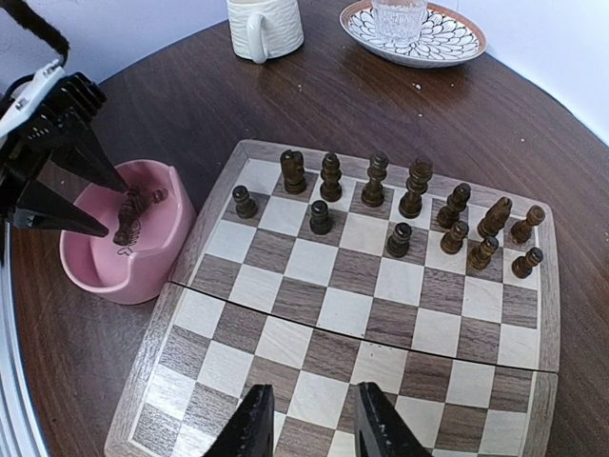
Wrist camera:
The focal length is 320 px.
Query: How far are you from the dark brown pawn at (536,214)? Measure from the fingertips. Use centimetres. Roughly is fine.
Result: 20 centimetres
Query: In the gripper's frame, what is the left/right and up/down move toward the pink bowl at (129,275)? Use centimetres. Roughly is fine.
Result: 12 centimetres to the left; 2 centimetres down
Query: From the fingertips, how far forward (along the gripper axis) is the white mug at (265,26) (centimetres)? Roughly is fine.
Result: 36 centimetres
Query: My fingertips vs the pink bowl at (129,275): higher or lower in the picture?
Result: lower
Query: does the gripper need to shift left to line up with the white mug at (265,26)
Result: yep
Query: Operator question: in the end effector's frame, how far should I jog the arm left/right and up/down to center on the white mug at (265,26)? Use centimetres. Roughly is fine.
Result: 6 centimetres to the left; 18 centimetres up
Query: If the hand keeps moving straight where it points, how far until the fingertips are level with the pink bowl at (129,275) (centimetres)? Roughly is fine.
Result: 10 centimetres
